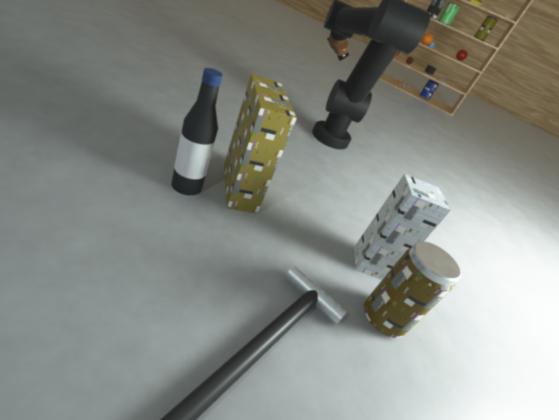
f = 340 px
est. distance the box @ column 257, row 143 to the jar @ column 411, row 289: 0.334 m.
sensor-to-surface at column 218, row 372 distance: 0.388 m.
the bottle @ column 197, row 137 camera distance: 0.569 m.
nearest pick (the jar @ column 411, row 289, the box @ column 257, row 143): The jar.
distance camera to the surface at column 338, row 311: 0.520 m.
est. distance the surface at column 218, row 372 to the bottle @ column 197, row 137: 0.366 m.
